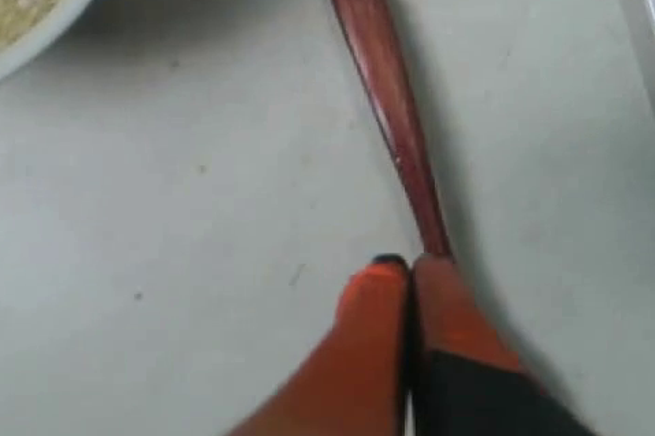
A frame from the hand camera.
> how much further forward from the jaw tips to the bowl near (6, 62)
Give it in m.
0.030 m
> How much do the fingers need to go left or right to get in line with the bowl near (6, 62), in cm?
Left: 8.1 cm
